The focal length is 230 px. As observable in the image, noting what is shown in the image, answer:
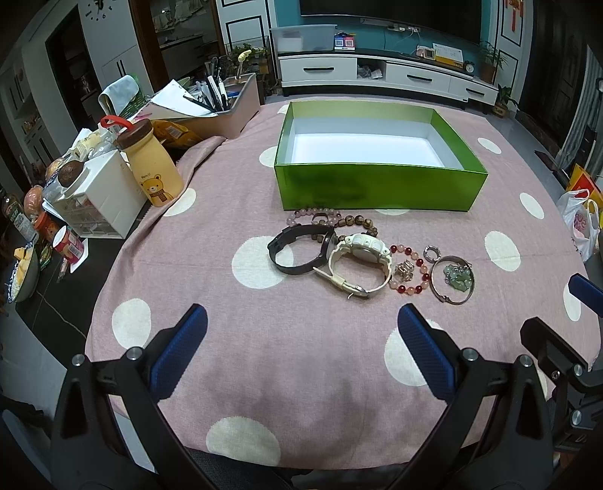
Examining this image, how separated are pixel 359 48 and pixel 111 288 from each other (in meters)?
2.196

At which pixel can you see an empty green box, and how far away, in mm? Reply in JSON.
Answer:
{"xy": [377, 187], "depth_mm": 259}

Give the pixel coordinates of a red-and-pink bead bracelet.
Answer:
(409,270)

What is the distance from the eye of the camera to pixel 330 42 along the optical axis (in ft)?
4.186

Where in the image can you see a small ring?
(432, 252)

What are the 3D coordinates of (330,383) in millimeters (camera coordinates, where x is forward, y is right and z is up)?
(178, 26, -130)

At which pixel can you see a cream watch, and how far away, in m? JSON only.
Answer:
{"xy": [358, 264], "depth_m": 0.248}

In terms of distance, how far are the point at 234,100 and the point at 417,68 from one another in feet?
5.776

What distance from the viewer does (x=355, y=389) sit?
0.172 metres

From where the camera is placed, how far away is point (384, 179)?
249 millimetres

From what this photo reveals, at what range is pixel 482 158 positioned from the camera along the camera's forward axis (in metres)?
0.357

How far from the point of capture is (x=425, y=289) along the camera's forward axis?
0.221 metres

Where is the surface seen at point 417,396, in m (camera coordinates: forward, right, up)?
(0.158, 0.108, -0.146)

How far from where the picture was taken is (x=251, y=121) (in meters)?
0.481

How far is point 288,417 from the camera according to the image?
0.529ft

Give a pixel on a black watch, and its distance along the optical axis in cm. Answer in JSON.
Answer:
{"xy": [298, 251], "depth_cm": 26.5}

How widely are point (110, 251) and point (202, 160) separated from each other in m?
0.242

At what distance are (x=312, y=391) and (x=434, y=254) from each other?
8.01 inches

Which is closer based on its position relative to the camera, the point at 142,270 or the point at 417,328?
the point at 417,328

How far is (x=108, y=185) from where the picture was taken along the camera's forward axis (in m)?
0.259

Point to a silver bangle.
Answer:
(452, 279)

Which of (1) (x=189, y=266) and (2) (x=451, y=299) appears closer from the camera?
(2) (x=451, y=299)

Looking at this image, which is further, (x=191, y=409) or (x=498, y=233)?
(x=498, y=233)
